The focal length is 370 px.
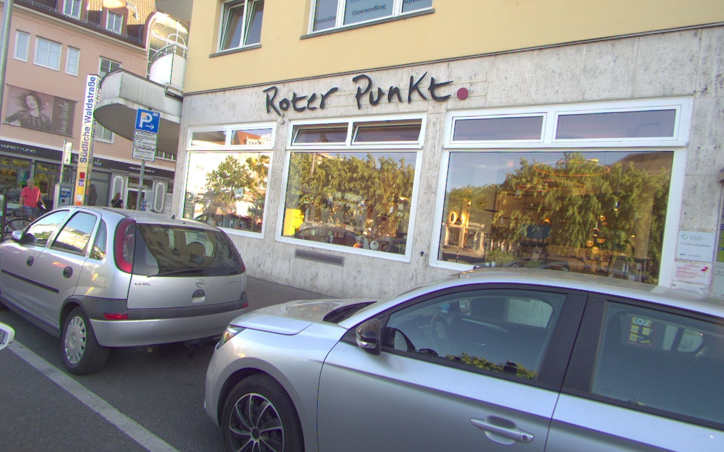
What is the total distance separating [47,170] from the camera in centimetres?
2208

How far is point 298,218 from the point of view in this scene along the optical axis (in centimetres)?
884

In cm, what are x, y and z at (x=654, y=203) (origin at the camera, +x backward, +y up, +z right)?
(-732, 61, 572)

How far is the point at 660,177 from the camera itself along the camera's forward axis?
274 inches

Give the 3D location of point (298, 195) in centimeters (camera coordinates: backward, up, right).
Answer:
(-866, 92, -151)

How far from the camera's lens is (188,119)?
1007cm

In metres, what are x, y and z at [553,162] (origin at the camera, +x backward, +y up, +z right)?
(-6.43, 1.23, 3.28)

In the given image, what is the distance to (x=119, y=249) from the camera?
3214 millimetres

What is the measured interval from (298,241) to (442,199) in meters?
3.24

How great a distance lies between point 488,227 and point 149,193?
2327 centimetres

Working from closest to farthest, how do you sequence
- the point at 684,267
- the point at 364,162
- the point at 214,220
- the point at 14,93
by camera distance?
the point at 684,267 < the point at 214,220 < the point at 364,162 < the point at 14,93

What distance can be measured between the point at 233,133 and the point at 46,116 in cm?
2010

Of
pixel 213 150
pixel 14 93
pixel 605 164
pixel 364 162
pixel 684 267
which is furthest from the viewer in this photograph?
pixel 14 93

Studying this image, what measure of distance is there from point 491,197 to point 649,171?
384 cm

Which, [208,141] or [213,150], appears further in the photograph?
[208,141]

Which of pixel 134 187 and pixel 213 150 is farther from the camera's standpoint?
pixel 134 187

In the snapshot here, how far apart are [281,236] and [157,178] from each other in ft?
70.1

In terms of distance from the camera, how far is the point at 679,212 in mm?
4797

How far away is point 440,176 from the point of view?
6395 mm

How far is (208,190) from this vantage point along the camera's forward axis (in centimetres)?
1079

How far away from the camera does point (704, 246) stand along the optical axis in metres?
4.61

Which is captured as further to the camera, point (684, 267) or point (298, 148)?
point (298, 148)

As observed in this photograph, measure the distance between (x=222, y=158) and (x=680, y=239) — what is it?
1065 cm
